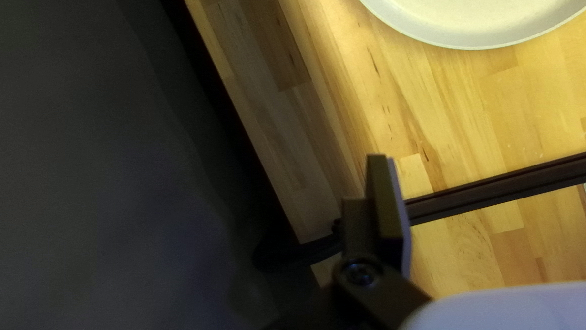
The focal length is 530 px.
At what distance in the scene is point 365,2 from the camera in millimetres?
439

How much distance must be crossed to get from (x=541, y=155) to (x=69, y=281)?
404mm

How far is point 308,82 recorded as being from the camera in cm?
49.2

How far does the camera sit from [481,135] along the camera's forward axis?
46.8cm

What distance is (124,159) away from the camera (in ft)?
1.630

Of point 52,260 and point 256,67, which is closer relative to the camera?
point 52,260

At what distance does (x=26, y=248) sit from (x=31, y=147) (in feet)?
0.270

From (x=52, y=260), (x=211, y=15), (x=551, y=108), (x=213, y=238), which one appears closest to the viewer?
(x=52, y=260)

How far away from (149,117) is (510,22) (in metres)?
0.355

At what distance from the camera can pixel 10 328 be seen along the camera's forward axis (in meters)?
0.347

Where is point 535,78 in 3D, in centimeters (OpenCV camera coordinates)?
(20.6, -7.3, 43.8)

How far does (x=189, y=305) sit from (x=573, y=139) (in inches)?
14.90

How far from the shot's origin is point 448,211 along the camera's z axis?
1.626ft

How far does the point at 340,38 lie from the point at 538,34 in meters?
0.164

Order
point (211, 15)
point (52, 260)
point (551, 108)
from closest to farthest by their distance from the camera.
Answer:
point (52, 260), point (551, 108), point (211, 15)

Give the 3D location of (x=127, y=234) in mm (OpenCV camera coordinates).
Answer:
(-143, 61, 464)

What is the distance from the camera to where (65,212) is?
16.48 inches

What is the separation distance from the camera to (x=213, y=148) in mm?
611

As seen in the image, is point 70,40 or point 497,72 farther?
point 70,40

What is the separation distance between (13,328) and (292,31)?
1.037 feet

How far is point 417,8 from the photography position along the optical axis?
440mm

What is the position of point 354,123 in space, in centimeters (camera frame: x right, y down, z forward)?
(5.9, -3.9, 49.6)
